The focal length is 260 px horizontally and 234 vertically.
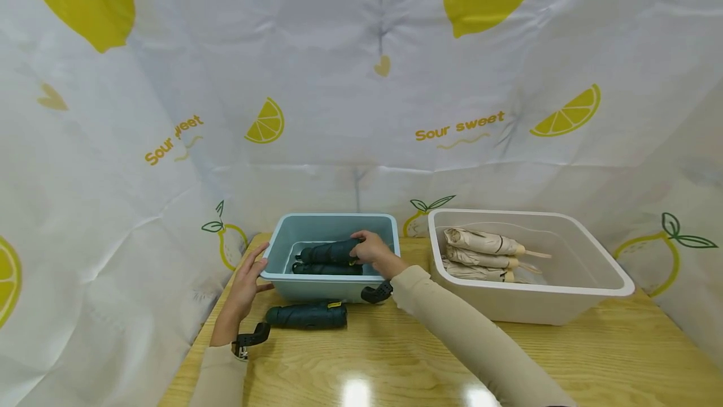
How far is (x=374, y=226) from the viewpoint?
2.151 feet

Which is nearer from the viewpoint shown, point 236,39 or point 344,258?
point 236,39

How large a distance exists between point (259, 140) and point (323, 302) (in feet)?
1.388

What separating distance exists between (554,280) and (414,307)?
0.422 m

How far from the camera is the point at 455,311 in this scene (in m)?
0.369

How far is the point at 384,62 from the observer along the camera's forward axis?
46.7cm

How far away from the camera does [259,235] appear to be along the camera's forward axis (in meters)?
0.792

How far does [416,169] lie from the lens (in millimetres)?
602

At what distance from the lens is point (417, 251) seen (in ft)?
2.336

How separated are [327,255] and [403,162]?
11.79 inches

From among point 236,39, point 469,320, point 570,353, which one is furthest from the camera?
point 570,353

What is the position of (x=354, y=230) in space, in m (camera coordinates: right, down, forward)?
(0.000, 0.075, 0.671)

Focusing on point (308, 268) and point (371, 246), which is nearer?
point (371, 246)

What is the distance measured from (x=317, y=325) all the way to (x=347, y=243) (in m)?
0.203

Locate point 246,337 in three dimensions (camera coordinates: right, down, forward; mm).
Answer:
(-195, 268, 478)

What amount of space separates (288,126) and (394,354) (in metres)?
0.561

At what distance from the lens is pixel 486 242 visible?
1.926 ft

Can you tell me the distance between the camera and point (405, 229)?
2.497 feet

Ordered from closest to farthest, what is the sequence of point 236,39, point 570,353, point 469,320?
1. point 469,320
2. point 236,39
3. point 570,353

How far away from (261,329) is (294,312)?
0.246 ft

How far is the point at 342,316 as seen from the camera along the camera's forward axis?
1.813 feet

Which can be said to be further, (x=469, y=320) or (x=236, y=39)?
(x=236, y=39)

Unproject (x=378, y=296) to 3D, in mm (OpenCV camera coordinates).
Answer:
(43, 178, 458)
